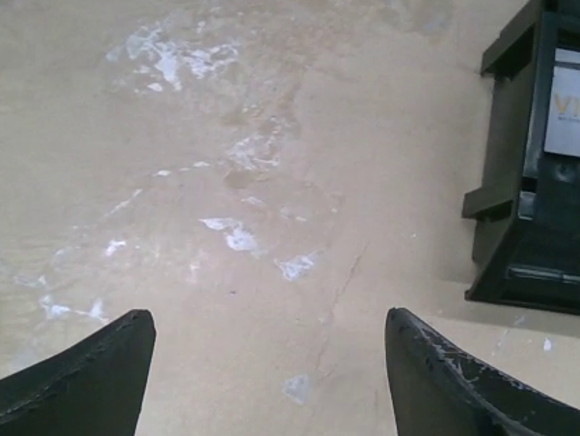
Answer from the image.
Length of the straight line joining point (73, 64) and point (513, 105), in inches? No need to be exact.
approximately 10 in

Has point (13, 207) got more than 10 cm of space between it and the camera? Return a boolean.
true

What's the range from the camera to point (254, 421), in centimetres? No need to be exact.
approximately 30 cm

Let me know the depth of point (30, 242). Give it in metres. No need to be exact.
approximately 0.31 m

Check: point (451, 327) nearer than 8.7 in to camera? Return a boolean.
false

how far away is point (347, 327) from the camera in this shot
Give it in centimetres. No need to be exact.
approximately 31 cm

